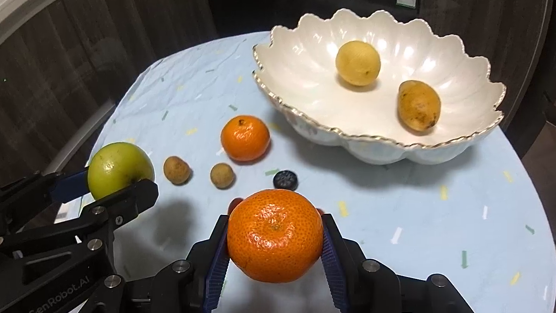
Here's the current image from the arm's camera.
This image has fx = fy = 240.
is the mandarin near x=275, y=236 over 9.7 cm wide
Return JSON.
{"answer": false}

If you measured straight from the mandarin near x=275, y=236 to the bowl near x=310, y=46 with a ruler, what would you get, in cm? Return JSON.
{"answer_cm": 28.6}

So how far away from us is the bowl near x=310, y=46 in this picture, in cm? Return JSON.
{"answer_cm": 30.4}

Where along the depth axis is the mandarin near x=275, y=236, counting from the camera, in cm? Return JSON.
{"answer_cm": 9.1}

